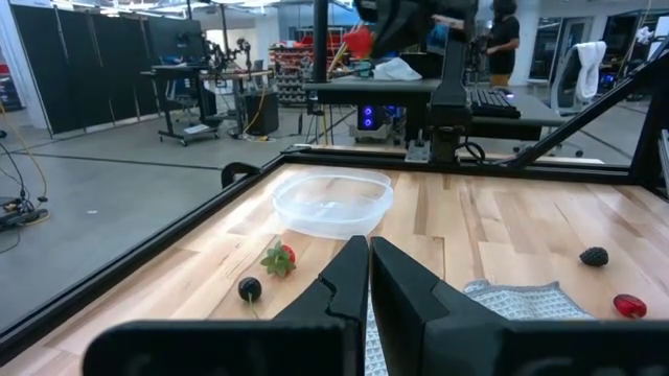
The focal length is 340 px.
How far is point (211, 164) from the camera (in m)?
3.165
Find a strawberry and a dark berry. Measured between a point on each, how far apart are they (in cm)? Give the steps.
Strawberry: at (279, 260), depth ≈ 39.7 cm
Dark berry: at (596, 255), depth ≈ 40.6 cm
Offset across the image ≈ 38.2 cm
Depth offset = 40.6 - 39.7 = 0.9 cm
Distance = √(offset across the image² + depth offset²) = √(38.2² + 0.9²) = 38.2 cm
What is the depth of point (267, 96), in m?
3.988
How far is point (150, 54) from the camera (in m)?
4.382
